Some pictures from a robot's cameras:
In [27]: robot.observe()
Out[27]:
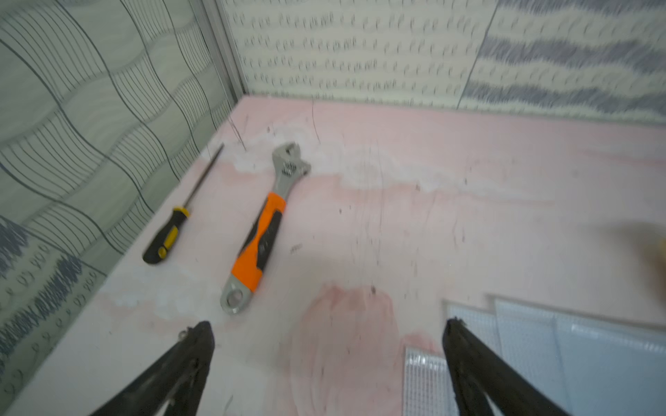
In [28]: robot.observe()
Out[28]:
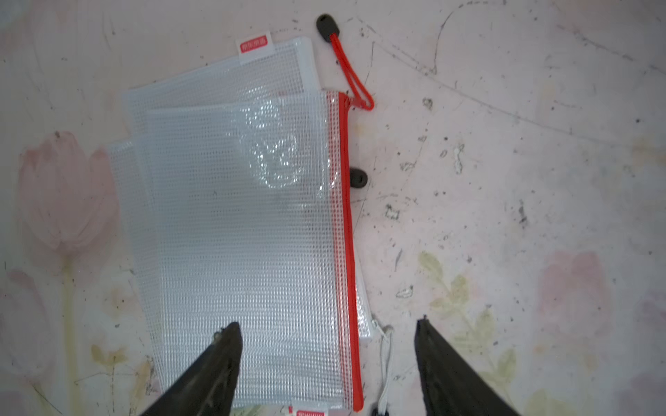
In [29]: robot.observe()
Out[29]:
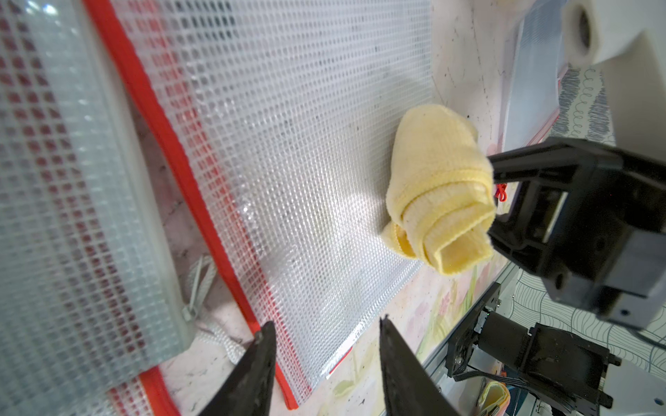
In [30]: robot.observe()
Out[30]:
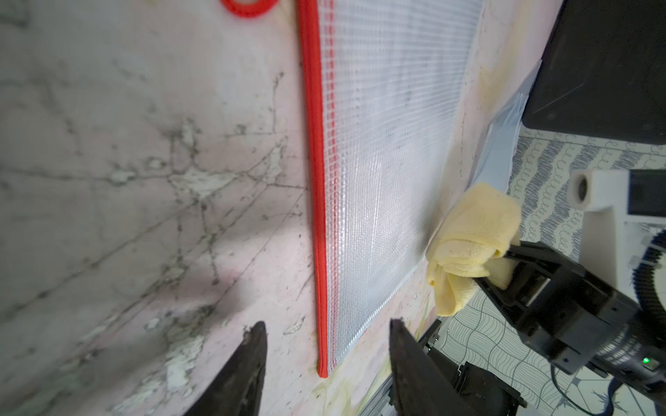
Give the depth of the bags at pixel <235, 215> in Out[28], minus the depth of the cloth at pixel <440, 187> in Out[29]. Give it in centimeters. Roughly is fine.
9 cm
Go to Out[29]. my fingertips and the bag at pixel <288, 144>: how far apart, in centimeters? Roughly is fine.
8 cm
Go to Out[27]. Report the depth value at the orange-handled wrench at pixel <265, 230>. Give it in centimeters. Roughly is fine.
23 cm
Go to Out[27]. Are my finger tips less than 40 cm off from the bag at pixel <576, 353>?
Yes
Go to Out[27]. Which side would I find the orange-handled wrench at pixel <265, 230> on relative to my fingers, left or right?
Left
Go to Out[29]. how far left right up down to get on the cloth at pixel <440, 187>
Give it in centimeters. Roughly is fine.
Right 5 cm, then up 5 cm
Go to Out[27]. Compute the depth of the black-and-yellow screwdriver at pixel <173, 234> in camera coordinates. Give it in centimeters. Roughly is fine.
24 cm
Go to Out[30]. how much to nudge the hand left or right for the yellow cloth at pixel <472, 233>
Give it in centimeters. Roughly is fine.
Right 12 cm
